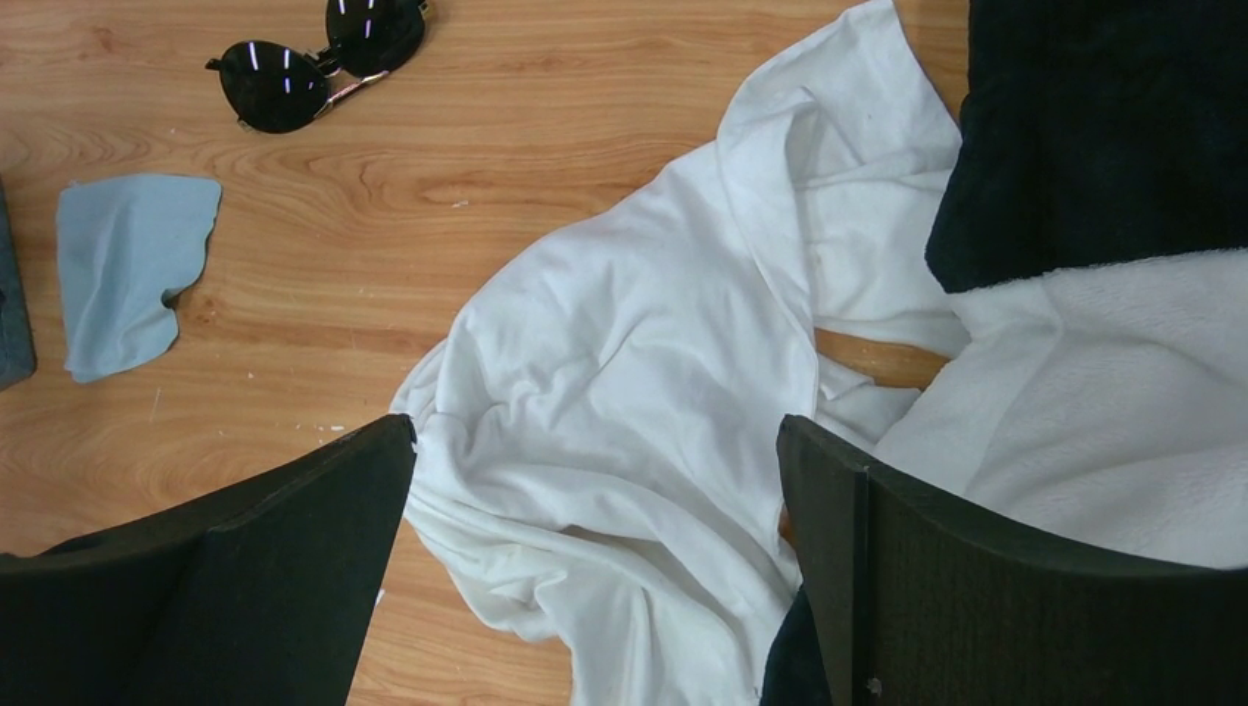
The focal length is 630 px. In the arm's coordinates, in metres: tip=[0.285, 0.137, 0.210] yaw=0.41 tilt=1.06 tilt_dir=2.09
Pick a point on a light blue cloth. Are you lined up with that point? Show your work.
Light blue cloth: at (136, 219)
Spot straight below the gripper: (672, 450)
Offset right in the image ≈ -0.359 m
Offset up in the image ≈ 0.153 m
Image right, in the arm's axes = (cos(yaw), sin(yaw)) = (cos(0.41), sin(0.41)) = (0.917, 0.399)
Image up, in the arm's axes = (-sin(yaw), cos(yaw)) = (-0.399, 0.917)
Move = offset right × image right + offset up × image up = -0.359 × (0.917, 0.399) + 0.153 × (-0.399, 0.917) = (-0.390, -0.003) m
Target = tip + move = (0.285, 0.137) + (-0.390, -0.003) = (-0.105, 0.134) m
Distance to move = √((-0.390)² + (-0.003)²) = 0.390 m
Lined up (within 0.02 m)? 0.390 ≥ 0.02, so no
